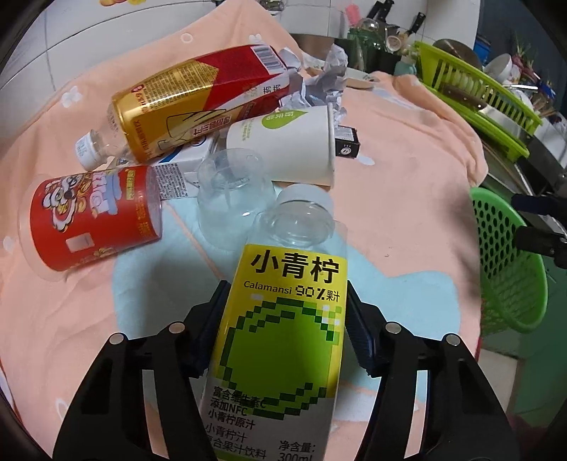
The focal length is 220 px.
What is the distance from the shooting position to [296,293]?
3.49 inches

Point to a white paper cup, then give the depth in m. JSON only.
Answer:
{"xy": [283, 141], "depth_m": 0.146}

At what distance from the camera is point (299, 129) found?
14.1cm

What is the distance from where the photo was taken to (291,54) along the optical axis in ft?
0.54

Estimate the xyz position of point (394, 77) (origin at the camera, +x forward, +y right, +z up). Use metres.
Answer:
(0.440, 0.303, 0.421)

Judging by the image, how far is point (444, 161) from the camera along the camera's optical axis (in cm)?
23.9

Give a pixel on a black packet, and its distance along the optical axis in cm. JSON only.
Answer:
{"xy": [345, 141], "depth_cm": 20.8}

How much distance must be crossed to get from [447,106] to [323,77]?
42.0 cm

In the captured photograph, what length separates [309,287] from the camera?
0.09 m

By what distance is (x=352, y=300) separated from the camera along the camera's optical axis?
0.09 metres

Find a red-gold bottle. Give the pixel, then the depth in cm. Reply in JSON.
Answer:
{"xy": [191, 103], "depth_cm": 12.2}

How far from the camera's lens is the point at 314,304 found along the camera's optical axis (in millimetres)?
86

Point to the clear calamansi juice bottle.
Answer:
(283, 333)

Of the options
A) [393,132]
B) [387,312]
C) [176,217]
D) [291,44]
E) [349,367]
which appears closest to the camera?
[349,367]

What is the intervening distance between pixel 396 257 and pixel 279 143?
0.12 metres

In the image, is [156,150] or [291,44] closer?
[156,150]

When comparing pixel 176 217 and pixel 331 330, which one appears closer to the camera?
pixel 331 330

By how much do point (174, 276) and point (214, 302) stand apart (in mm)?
64

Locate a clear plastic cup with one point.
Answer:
(230, 198)

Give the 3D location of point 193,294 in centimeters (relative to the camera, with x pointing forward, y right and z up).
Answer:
(13.0, -6.0, -4.2)

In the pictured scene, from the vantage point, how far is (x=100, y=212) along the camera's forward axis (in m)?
0.10

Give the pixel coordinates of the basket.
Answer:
[503, 255]

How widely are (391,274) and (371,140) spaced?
18.4 cm
